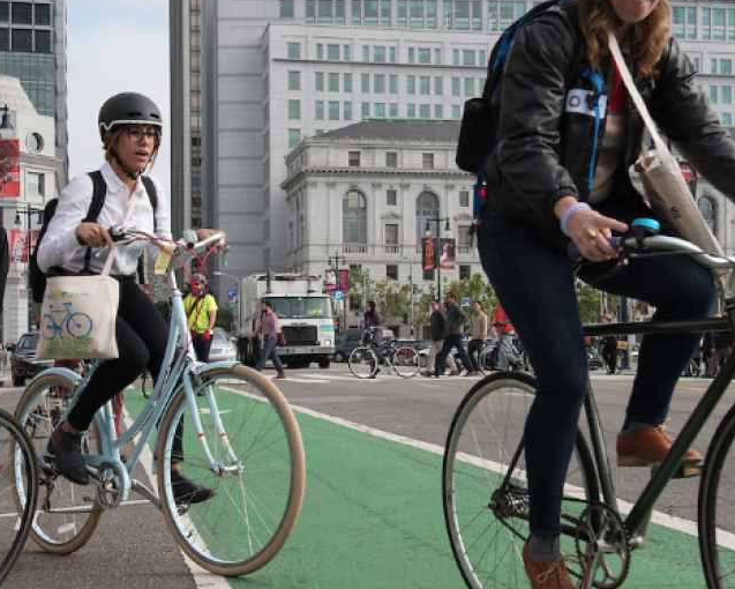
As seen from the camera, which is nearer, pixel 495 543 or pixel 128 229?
pixel 495 543

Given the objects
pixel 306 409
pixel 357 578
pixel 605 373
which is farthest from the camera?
pixel 605 373

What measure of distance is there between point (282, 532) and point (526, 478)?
1086mm

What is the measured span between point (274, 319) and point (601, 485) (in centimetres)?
1989

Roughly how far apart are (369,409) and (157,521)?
7.06 m

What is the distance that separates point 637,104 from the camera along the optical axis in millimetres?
2507

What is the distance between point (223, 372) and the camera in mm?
3660

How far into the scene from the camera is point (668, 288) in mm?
2562

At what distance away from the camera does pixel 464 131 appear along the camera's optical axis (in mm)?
2831

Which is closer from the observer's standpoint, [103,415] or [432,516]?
[103,415]

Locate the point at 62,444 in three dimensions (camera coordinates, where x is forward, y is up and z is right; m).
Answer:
(4.01, -0.63, -1.29)

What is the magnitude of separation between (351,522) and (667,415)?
7.87ft

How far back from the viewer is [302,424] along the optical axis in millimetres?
9871

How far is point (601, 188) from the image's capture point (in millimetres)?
2812

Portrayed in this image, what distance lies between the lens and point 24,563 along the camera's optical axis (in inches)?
160

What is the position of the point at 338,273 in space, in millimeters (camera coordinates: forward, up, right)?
(69281, 1550, -2104)

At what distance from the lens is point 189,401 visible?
3709mm

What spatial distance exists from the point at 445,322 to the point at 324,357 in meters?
12.8

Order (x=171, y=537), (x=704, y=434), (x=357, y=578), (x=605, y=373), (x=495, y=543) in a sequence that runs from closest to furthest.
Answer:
1. (x=704, y=434)
2. (x=495, y=543)
3. (x=357, y=578)
4. (x=171, y=537)
5. (x=605, y=373)

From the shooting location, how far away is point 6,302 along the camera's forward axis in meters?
74.9

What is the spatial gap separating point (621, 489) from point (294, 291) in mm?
32180

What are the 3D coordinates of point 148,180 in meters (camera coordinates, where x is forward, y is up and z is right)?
(4.29, 0.51, -0.99)

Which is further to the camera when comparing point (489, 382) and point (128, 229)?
point (128, 229)
